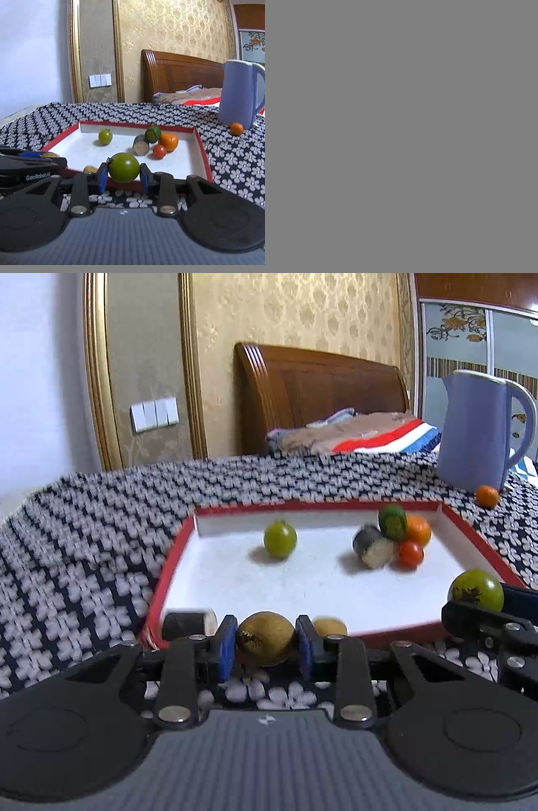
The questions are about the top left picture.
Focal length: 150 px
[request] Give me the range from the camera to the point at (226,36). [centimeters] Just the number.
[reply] 191.7
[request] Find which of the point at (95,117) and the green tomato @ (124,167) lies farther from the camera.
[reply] point at (95,117)
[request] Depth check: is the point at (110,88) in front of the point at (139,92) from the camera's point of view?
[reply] yep
